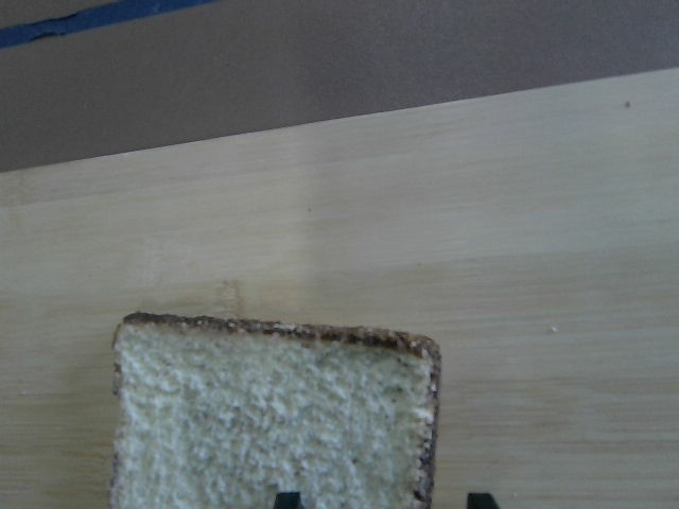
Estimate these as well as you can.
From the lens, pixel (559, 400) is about 14.9 cm away.
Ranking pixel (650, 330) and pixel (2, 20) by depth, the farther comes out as pixel (2, 20).
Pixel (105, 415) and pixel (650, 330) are 18.8 cm apart.
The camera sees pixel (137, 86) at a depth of 21.0 cm.
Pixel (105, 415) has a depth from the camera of 18.3 cm.
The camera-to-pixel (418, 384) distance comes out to 15.0 cm.
